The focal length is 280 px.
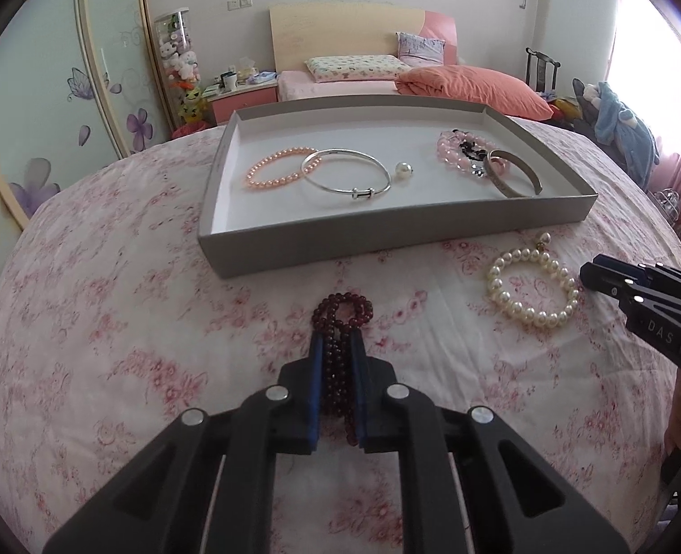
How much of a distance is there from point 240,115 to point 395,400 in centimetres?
30.2

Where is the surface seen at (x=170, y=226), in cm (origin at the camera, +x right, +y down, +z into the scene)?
(-13.4, -4.0, 18.4)

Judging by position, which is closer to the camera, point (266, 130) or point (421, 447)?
point (421, 447)

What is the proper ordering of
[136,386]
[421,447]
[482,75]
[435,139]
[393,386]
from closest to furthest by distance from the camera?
[421,447] < [393,386] < [136,386] < [435,139] < [482,75]

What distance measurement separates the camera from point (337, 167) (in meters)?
0.219

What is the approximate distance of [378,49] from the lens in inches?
60.52

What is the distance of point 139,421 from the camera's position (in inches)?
3.90

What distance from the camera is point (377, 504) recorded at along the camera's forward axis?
0.277 ft

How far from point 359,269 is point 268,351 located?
68mm

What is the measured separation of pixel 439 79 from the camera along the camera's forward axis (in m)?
0.890

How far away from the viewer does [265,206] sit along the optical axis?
190 mm

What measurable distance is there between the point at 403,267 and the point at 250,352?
9.7 cm

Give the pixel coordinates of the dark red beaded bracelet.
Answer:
(343,314)

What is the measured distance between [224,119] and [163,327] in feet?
6.128

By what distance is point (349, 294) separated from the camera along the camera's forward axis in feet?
0.471

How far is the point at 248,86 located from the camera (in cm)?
139.3

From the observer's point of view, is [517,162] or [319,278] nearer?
[319,278]

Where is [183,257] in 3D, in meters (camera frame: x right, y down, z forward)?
(-0.106, -0.013, 0.165)
